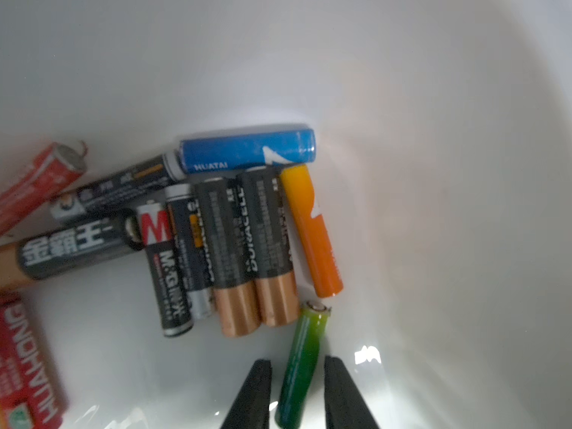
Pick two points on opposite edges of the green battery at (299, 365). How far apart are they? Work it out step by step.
True span ≈ 1.0 cm
Edges: (287, 362), (314, 369)
Apparent span = √((314 - 287)² + (369 - 362)²) = 28 px
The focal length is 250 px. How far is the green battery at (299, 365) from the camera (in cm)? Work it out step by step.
Distance from the camera = focal length × true span / apparent span = 250 × 1.0 / 28 = 8.9 cm
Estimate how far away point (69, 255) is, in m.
0.078
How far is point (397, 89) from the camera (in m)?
0.086
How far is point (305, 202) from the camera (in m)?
0.084
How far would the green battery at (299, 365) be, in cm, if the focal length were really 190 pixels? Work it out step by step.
Distance from the camera = focal length × true span / apparent span = 190 × 1.0 / 28 = 6.8 cm
